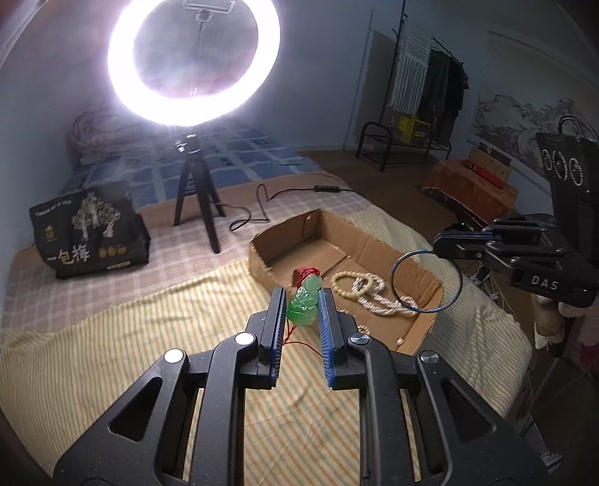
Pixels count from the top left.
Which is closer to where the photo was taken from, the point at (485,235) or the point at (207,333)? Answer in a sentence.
Out of the point at (485,235) and the point at (207,333), closest to the camera is the point at (485,235).
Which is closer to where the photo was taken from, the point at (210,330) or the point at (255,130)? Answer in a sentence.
Out of the point at (210,330) and the point at (255,130), closest to the camera is the point at (210,330).
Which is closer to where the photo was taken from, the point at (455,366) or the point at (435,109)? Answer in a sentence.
Out of the point at (455,366) and the point at (435,109), closest to the camera is the point at (455,366).
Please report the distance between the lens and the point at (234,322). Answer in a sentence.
The image puts the point at (234,322) at a depth of 286 mm.
